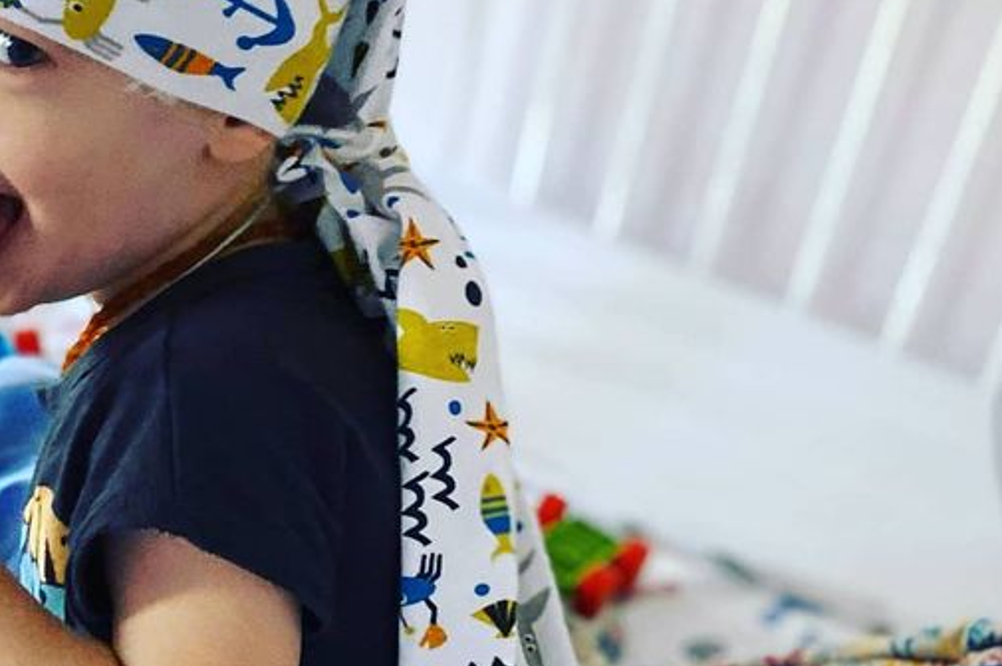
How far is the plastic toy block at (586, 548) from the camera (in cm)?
121.4
